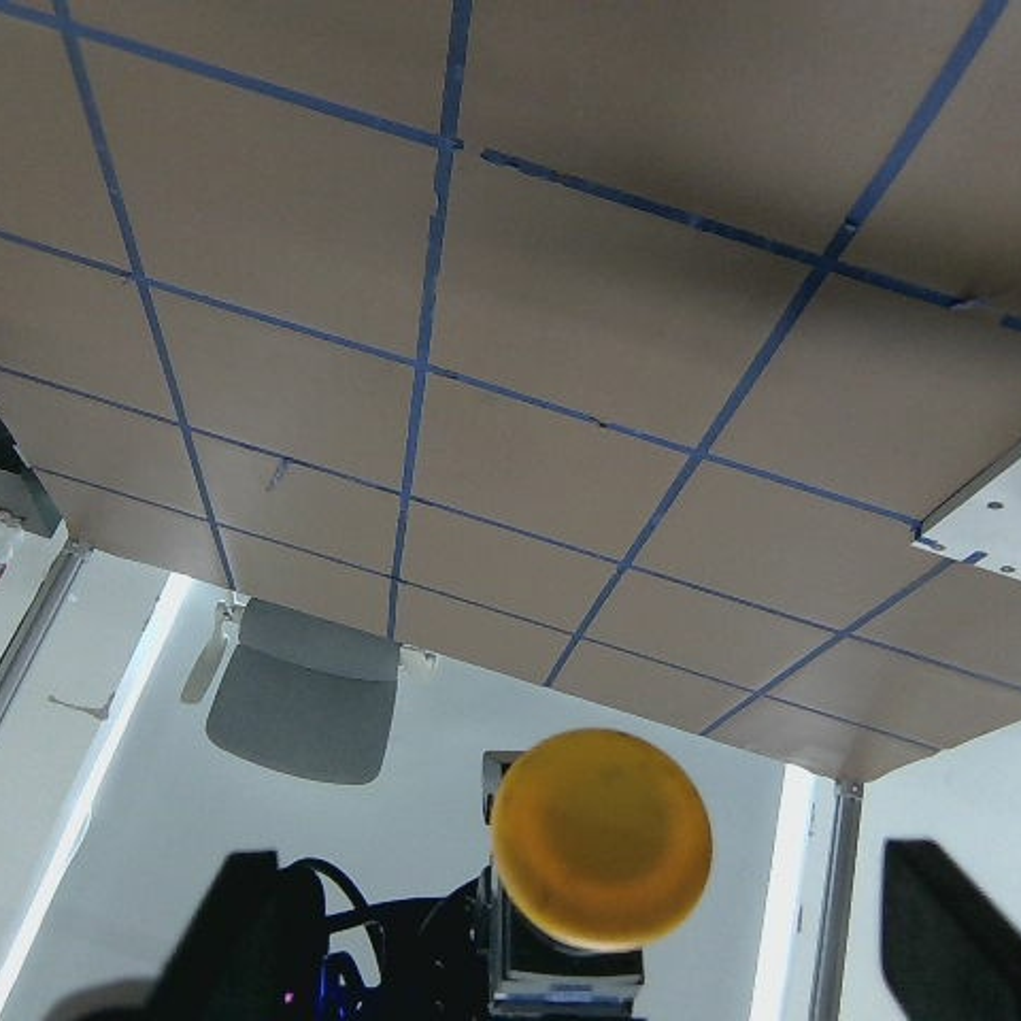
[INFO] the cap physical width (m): 0.041
